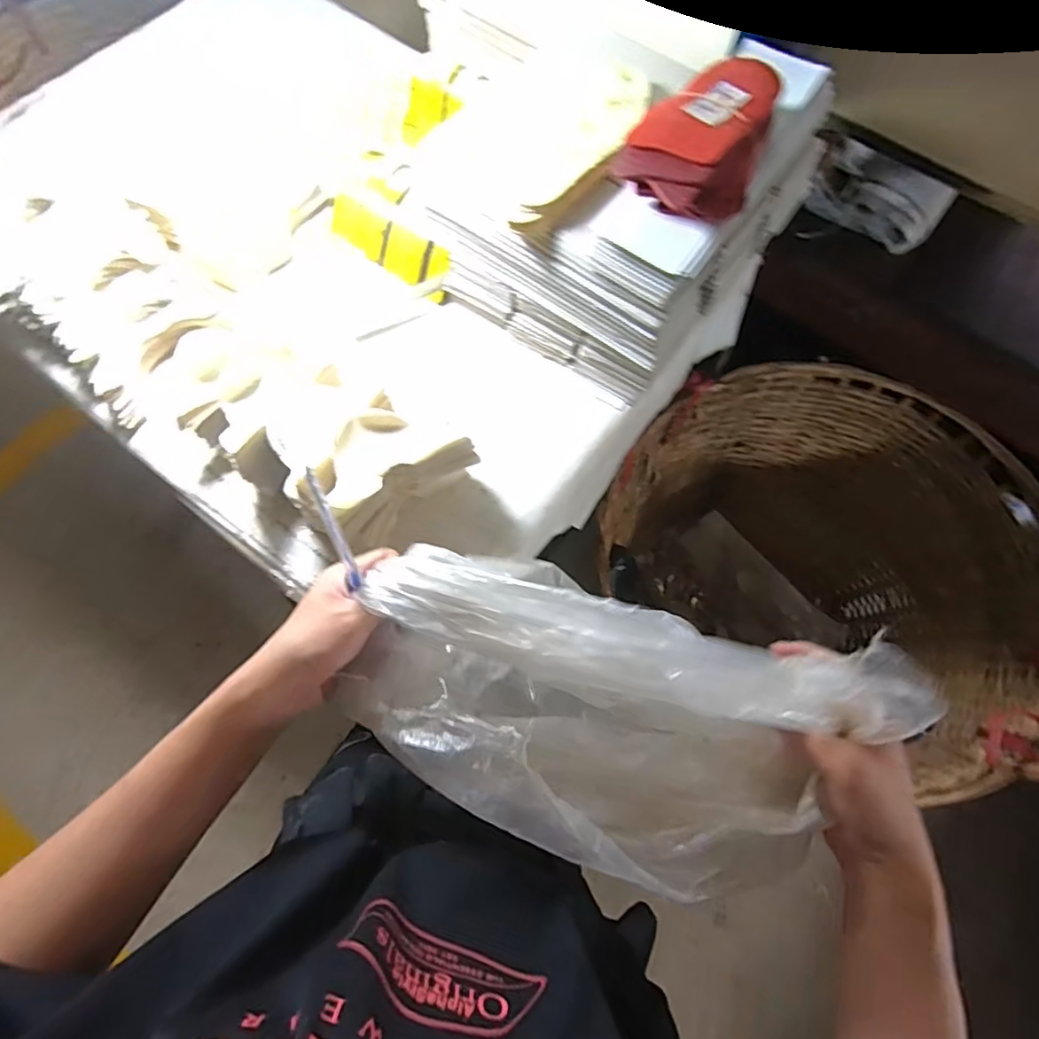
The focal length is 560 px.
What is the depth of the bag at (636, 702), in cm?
35.5
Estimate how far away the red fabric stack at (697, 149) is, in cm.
51.4
